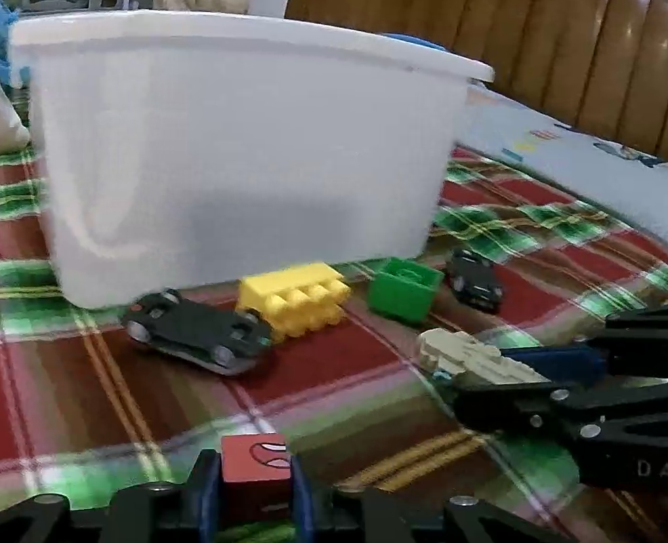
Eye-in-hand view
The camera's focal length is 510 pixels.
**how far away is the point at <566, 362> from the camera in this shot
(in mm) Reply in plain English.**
The depth of the point at <566, 362> is 196 mm.

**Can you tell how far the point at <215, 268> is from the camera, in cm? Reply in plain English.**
The point at <215, 268> is at a depth of 25.2 cm.

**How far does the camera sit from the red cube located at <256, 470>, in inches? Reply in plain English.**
In this image, the depth of the red cube located at <256, 470> is roughly 5.0 in.

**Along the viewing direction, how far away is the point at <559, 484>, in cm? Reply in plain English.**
Along the camera's viewing axis, the point at <559, 484> is 17.9 cm out.

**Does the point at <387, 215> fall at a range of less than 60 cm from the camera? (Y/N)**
Y

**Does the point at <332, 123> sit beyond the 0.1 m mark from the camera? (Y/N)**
Y

